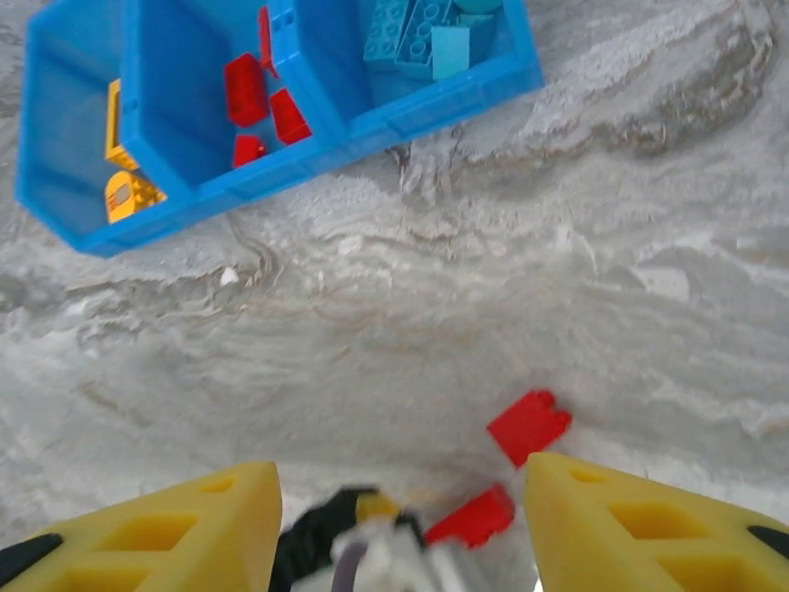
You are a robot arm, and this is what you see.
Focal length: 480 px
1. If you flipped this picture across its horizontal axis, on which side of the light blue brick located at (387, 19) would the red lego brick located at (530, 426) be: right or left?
Right.
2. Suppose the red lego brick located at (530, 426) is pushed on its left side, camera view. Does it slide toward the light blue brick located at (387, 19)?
No.
